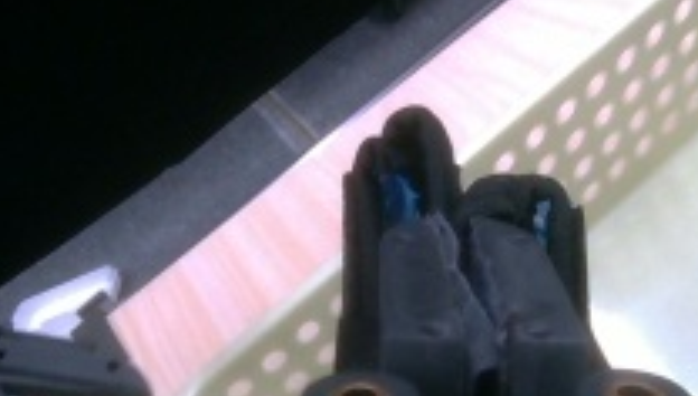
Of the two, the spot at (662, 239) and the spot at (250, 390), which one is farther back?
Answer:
The spot at (662, 239).
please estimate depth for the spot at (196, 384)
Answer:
0.234m.
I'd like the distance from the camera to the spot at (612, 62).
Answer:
0.257m.
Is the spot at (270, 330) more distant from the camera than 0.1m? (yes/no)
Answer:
Yes.
